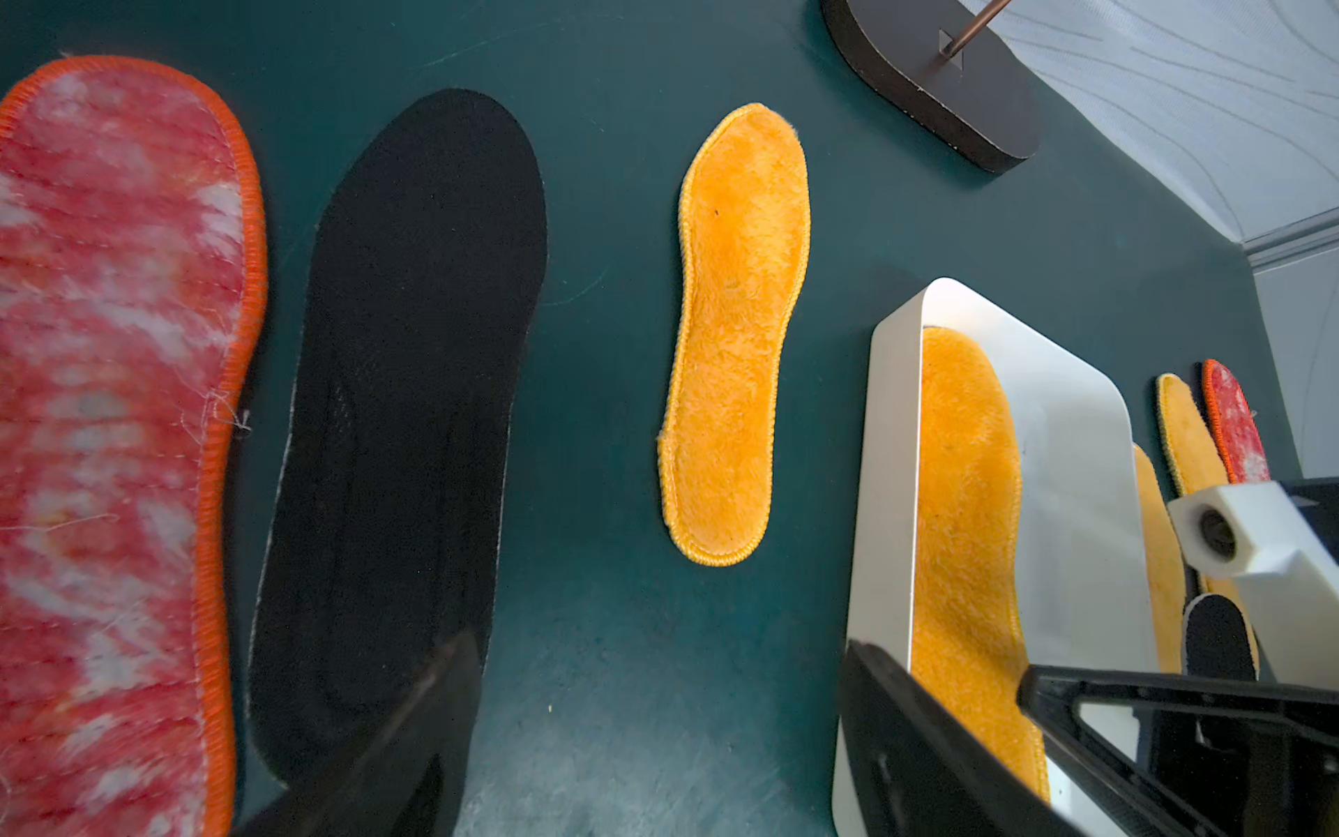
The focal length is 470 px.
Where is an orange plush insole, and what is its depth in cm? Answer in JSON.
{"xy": [746, 184], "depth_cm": 24.9}
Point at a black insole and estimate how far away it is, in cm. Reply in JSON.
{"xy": [429, 254], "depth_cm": 17.8}
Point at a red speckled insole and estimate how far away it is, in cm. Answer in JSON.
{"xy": [132, 228], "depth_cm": 14.4}
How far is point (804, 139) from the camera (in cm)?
28.6
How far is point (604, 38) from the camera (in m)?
0.24
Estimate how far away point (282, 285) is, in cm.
16.2
